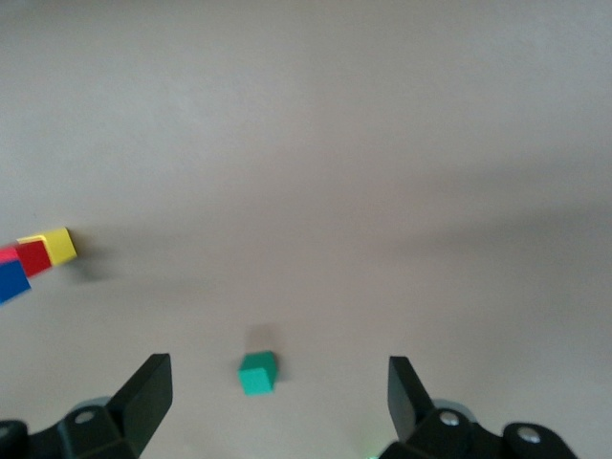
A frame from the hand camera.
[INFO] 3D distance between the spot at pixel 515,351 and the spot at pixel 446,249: 21.7 centimeters
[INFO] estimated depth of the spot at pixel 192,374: 67.0 centimeters
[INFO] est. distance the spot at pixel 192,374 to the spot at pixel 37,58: 56.1 centimeters
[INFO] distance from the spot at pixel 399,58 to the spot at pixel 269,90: 18.2 centimeters
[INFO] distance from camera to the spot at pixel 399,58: 49.4 centimeters
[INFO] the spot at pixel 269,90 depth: 52.0 centimeters
